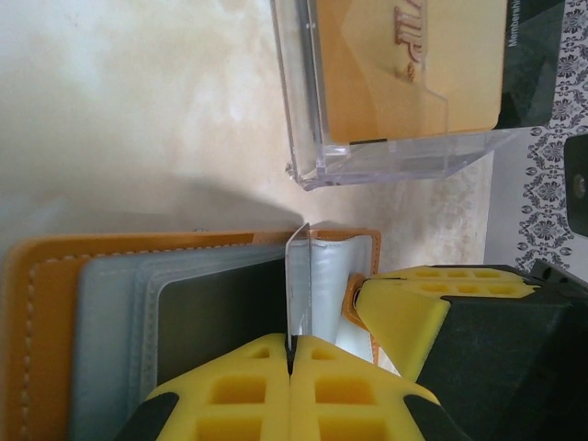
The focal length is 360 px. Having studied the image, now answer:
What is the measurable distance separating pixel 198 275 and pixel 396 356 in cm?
8.8

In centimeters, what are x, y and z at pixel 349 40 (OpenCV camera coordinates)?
(1.9, -5.7, 11.3)

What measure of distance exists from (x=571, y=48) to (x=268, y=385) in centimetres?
65.9

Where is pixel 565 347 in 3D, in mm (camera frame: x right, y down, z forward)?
(90, 40, 115)

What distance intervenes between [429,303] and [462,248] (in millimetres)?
302

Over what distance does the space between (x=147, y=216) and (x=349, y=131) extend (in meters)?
0.074

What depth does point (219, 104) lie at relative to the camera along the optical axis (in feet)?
0.312

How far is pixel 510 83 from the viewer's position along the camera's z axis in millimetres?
124

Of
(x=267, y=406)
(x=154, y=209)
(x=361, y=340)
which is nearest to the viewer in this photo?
(x=267, y=406)

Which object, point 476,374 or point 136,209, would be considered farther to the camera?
point 476,374

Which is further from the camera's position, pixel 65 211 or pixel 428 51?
pixel 428 51

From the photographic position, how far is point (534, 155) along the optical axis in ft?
1.796

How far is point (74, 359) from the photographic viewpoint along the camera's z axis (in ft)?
0.207

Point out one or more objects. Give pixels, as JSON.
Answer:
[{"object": "clear box", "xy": [395, 147]}]

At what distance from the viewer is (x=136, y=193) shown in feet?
0.259

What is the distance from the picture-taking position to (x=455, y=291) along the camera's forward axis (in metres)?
0.134

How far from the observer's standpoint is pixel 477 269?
0.522ft

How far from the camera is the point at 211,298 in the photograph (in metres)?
0.089
